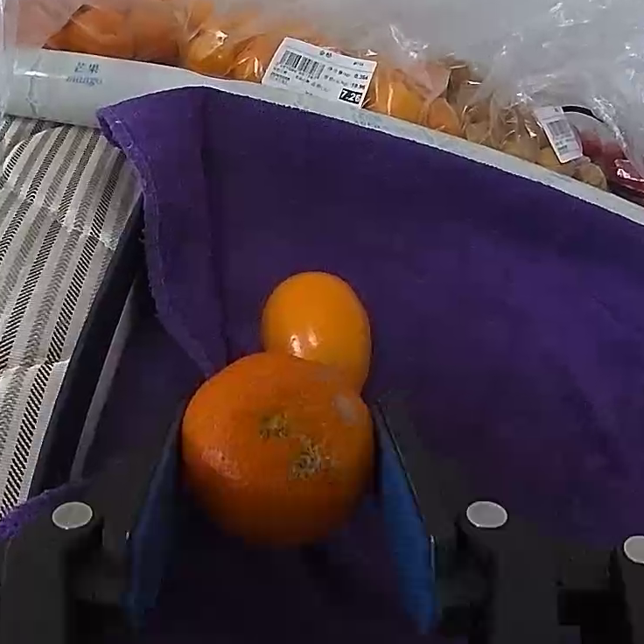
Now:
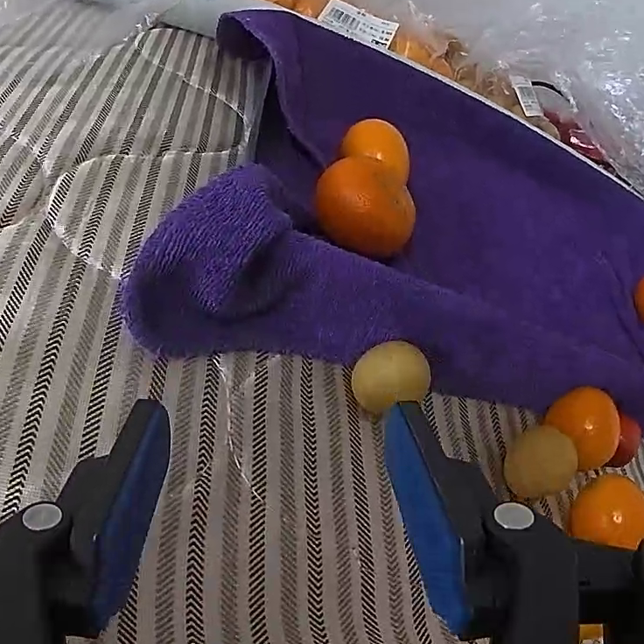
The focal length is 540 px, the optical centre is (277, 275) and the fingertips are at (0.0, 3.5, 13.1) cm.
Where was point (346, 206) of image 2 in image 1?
[213, 476]
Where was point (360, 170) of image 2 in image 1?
[235, 405]
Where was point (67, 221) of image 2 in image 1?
out of view
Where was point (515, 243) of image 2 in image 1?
[541, 385]
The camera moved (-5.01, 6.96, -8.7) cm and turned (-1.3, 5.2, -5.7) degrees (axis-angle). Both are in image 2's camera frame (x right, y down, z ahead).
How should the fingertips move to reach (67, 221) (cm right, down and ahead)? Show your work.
In image 1: out of view, so can't triangulate
Estimated depth ≈ 17.7 cm
Right of the camera ≈ -7.3 cm
Down from the camera ≈ -1.9 cm
From the fingertips = (right, down, depth) − fingertips = (-7.3, -1.9, 17.7) − (0.0, 3.5, 13.1) = (-7.3, -5.4, 4.6) cm
Would the fingertips close on that exact spot? no
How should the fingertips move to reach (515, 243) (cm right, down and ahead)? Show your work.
In image 1: (541, 385)
Lens distortion: too large to triangulate
Estimated depth ≈ 27.5 cm
Right of the camera ≈ 13.0 cm
Down from the camera ≈ -1.7 cm
From the fingertips = (right, down, depth) − fingertips = (13.0, -1.7, 27.5) − (0.0, 3.5, 13.1) = (13.0, -5.2, 14.4) cm
Would the fingertips close on that exact spot? no
